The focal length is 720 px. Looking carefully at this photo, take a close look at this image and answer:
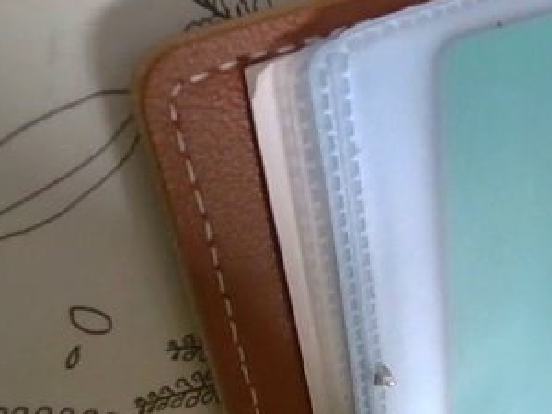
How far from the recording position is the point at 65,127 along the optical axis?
0.210ft

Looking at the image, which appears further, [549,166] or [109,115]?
[549,166]

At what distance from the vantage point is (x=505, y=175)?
0.084m

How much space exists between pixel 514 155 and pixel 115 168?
0.046 m

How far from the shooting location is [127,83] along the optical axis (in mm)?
66

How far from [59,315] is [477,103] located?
0.160 feet

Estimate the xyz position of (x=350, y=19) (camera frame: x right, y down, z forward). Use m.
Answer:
(0.007, -0.018, 0.071)

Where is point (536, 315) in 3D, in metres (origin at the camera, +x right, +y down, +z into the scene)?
(0.036, 0.015, 0.094)

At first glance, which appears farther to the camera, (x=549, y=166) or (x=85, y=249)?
(x=549, y=166)

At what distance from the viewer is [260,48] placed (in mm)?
67

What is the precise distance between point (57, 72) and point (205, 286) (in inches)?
0.94

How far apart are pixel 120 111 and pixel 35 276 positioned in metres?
0.017

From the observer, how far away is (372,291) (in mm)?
78

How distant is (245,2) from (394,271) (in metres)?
0.032

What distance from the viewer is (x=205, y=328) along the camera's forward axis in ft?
0.239

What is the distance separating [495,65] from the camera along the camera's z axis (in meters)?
0.079

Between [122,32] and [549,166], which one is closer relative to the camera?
[122,32]

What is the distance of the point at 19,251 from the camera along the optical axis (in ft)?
0.212

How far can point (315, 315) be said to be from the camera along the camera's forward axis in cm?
7.7

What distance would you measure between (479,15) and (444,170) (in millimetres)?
17

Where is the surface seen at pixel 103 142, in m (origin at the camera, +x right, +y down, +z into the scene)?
(-0.015, -0.006, 0.066)
